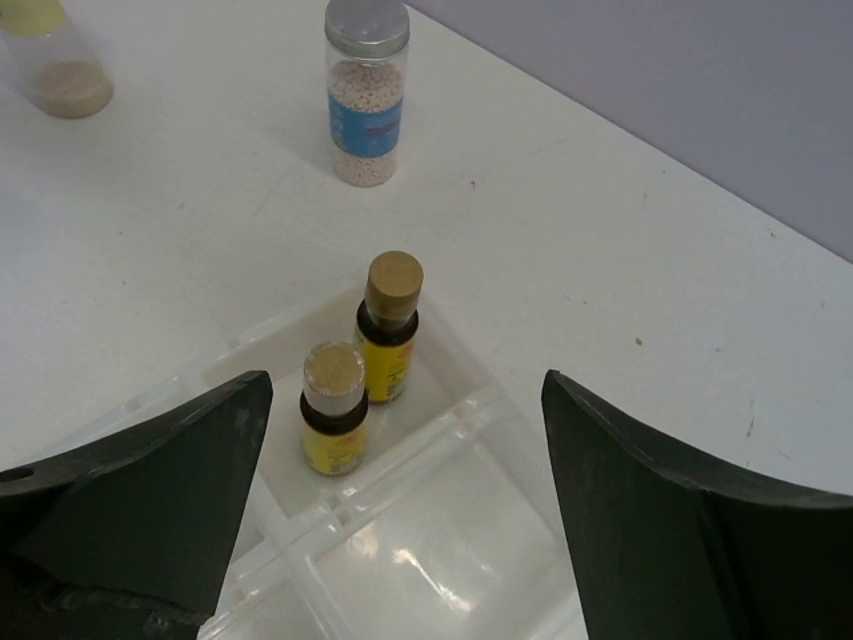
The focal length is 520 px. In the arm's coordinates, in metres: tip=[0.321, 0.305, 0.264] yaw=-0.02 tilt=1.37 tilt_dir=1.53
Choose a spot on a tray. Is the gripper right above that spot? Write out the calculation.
Tray: at (433, 540)
Spot straight below the gripper: (383, 490)
Error right in the image ≈ 0.039 m
Error up in the image ≈ -0.018 m
Image right, in the arm's axes = (cos(yaw), sin(yaw)) = (cos(-0.02), sin(-0.02)) = (1.000, -0.020)
Image up, in the arm's axes = (-sin(yaw), cos(yaw)) = (0.020, 1.000)
Move = error right · image right + error up · image up = 0.039 · (1.000, -0.020) + (-0.018) · (0.020, 1.000) = (0.039, -0.019) m
New position = tip + move = (0.321, 0.305) + (0.039, -0.019) = (0.360, 0.286) m
Distance to move = √(0.039² + (-0.019)²) = 0.043 m
Lined up (within 0.02 m)? 0.043 ≥ 0.02, so no
